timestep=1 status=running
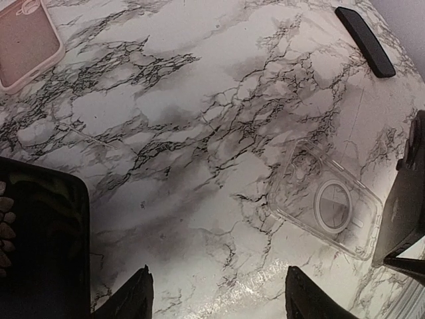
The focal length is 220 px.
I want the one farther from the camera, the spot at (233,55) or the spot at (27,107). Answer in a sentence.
Looking at the spot at (233,55) and the spot at (27,107), the one further back is the spot at (233,55).
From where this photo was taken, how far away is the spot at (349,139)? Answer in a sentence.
The distance from the camera to the spot at (349,139) is 23.1 centimetres.
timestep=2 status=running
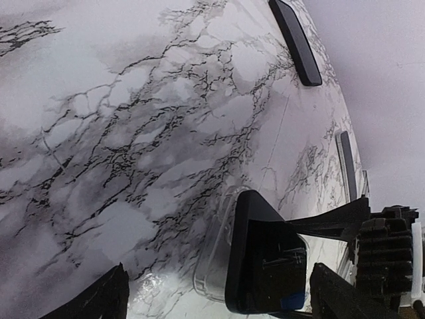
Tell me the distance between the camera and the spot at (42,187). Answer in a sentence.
From the viewpoint of this photo, the spot at (42,187) is 8.0 centimetres away.
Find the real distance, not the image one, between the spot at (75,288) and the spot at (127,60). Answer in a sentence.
The segment joining the spot at (75,288) and the spot at (127,60) has a length of 12.7 centimetres.
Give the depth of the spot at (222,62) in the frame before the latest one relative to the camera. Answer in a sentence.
The camera is separated from the spot at (222,62) in the frame before the latest one by 20.7 centimetres.
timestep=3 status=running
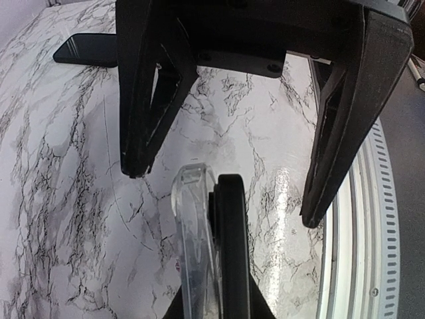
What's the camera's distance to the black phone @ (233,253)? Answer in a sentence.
From where the picture was taken, the black phone @ (233,253) is about 5.8 centimetres away.
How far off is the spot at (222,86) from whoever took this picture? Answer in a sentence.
From the look of it, the spot at (222,86) is 29.0 centimetres from the camera.
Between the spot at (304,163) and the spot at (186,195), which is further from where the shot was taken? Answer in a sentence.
Comparing how far the spot at (186,195) and the spot at (304,163) are from the camera, the farther is the spot at (304,163).
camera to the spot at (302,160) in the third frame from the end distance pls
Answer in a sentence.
The camera sees the spot at (302,160) in the third frame from the end at a depth of 20.6 centimetres.
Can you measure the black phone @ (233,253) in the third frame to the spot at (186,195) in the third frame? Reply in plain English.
Straight-line distance, the black phone @ (233,253) in the third frame to the spot at (186,195) in the third frame: 2.4 centimetres.
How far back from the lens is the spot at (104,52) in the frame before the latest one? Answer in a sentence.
The spot at (104,52) in the frame before the latest one lies at roughly 10.7 centimetres from the camera.
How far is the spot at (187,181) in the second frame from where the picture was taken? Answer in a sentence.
Looking through the camera, the spot at (187,181) in the second frame is about 13.7 centimetres away.
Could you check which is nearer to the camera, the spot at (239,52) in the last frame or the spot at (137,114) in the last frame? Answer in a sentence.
Looking at the spot at (239,52) in the last frame and the spot at (137,114) in the last frame, what sits nearer the lens is the spot at (137,114) in the last frame.
